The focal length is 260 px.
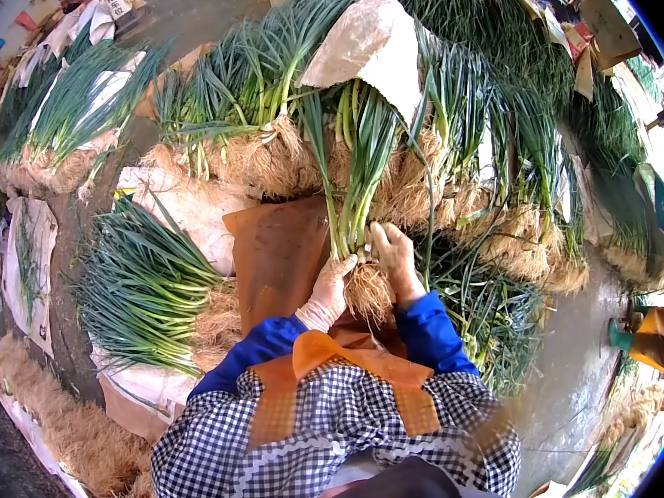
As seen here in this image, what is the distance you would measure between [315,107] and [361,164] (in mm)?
170

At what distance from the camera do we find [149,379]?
757mm

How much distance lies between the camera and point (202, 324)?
2.305 ft

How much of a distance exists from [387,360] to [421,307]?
126mm

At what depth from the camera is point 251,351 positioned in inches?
15.74

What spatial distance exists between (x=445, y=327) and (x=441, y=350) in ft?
0.150

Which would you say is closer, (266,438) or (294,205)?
(266,438)

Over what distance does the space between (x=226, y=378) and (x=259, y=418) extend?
0.182 meters

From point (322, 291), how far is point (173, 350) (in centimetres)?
59.5

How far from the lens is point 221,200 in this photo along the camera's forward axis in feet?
2.786

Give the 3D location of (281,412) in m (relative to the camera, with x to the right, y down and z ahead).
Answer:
(-0.049, 0.170, 0.232)

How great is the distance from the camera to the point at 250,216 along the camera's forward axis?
1.870ft

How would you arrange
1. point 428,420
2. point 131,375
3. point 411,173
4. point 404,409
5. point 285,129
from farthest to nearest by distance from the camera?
1. point 131,375
2. point 411,173
3. point 285,129
4. point 404,409
5. point 428,420

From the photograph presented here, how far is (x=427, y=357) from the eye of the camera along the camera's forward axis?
0.420 m

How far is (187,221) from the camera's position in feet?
2.838

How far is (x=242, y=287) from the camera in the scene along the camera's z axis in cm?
55.4

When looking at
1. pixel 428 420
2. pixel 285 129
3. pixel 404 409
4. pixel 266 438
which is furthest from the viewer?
pixel 285 129

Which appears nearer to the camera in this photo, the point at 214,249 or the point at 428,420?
the point at 428,420

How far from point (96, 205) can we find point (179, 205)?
0.601m

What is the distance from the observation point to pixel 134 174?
918 millimetres

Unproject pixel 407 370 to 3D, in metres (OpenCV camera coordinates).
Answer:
(0.106, 0.165, 0.323)

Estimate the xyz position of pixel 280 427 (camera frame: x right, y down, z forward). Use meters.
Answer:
(-0.048, 0.178, 0.216)
